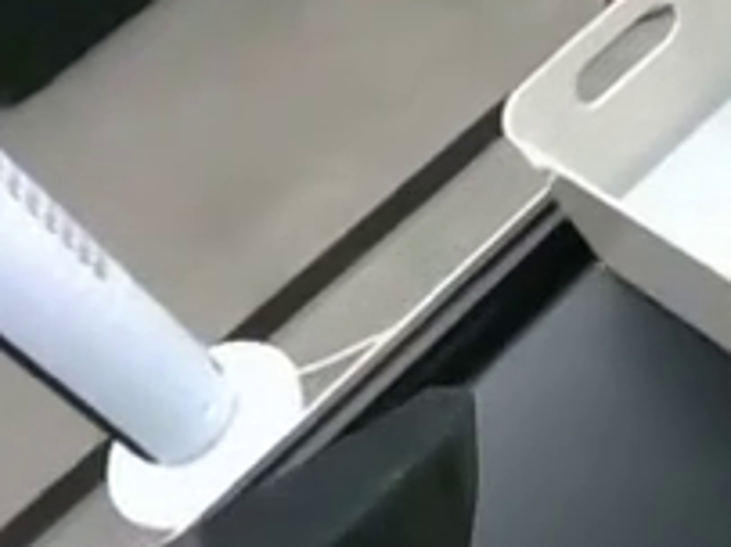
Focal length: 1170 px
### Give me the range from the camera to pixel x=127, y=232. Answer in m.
The depth is 2.215 m.

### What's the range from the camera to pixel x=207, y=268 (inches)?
It's roughly 80.4 in from the lens.

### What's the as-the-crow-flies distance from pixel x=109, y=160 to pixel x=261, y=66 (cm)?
approx 33.1 cm

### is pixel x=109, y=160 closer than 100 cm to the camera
No

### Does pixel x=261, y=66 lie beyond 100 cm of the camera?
Yes

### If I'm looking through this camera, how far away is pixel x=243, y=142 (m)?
The depth is 2.230 m.

